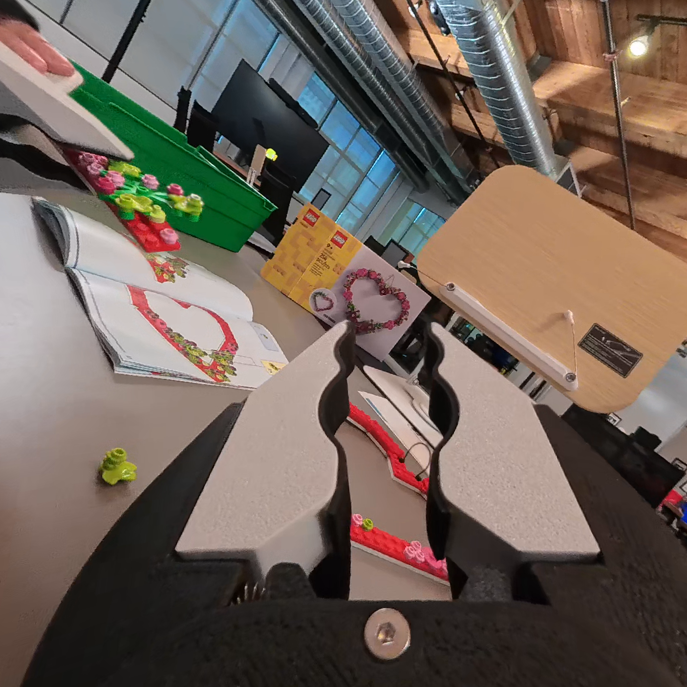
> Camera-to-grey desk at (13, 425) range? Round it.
18 cm
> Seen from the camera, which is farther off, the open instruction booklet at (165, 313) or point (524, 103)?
Point (524, 103)
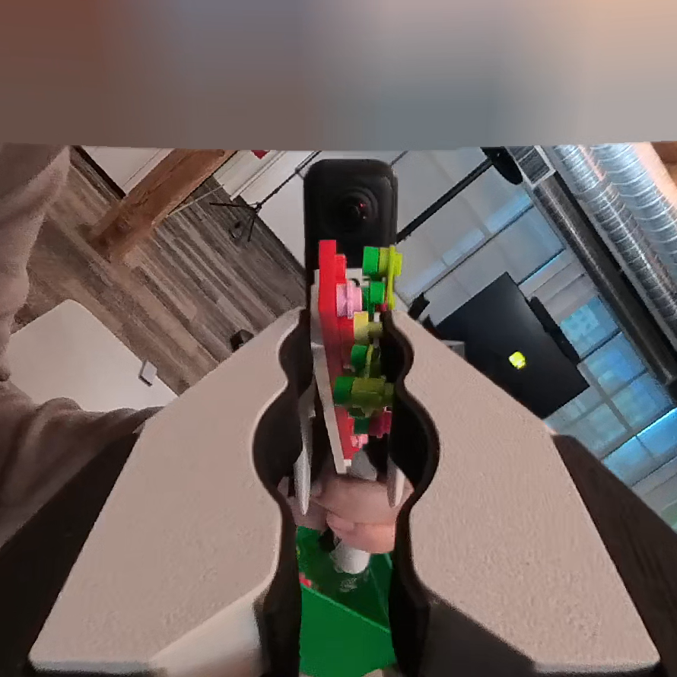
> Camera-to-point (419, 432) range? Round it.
10 cm
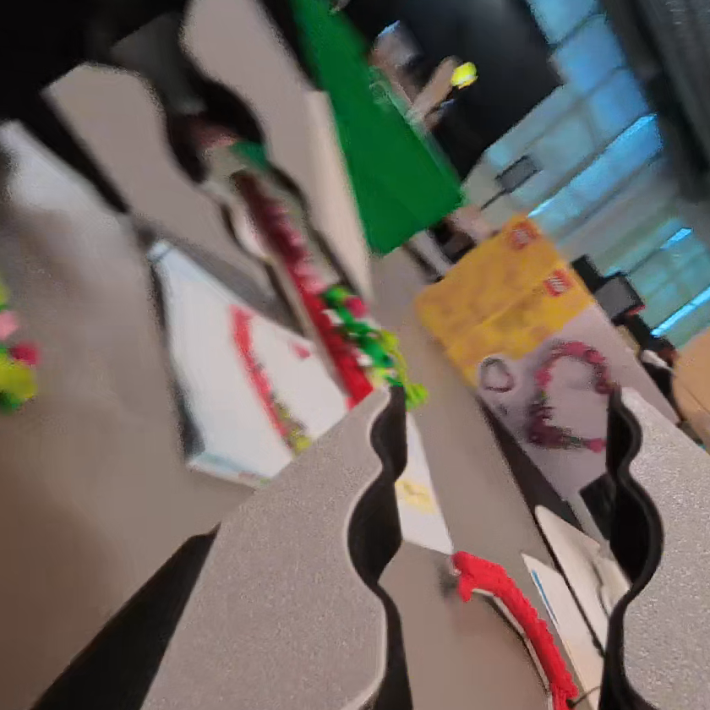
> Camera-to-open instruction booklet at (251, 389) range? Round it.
33 cm
